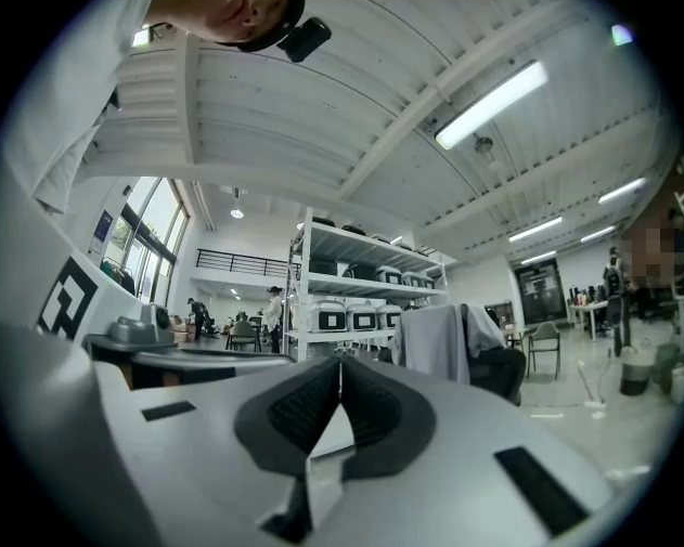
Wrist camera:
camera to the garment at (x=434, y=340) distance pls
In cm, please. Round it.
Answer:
Estimated at 42 cm.
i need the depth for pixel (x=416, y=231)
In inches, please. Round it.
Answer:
Around 114 in.
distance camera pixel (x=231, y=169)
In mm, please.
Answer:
1526 mm.
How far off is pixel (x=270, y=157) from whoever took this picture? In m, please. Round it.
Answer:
Pixel (x=270, y=157) sits about 1.59 m away.
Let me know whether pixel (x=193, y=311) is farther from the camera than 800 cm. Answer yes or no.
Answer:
no
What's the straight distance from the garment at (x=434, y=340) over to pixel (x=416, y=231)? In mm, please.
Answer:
Approximately 2918 mm.
